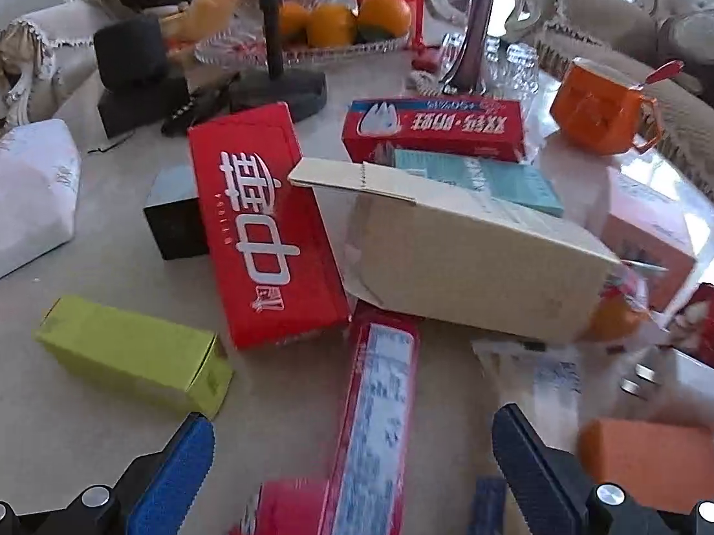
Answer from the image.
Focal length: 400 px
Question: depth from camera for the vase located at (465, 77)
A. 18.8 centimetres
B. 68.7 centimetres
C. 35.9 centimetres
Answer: C

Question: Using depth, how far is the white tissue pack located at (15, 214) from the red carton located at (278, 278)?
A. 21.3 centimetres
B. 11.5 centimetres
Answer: A

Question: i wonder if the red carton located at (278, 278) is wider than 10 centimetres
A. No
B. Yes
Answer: A

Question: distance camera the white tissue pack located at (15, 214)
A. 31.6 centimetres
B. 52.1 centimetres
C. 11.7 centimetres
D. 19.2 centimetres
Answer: D

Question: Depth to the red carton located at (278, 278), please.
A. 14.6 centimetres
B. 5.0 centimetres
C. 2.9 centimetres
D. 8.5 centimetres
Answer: A

